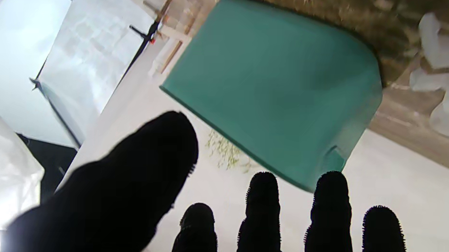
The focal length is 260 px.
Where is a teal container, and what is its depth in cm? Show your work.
Pixel: (275, 75)
Endpoints: (238, 146), (321, 22)
Size in the image = sqrt((321 - 238)^2 + (146 - 22)^2) = 149 px
Real size: about 14.0 cm
Depth = focal length * real size / size in the image = 260 * 14.0 / 149 = 24.4 cm
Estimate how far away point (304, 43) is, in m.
0.247
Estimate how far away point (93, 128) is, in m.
1.116
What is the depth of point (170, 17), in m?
0.608
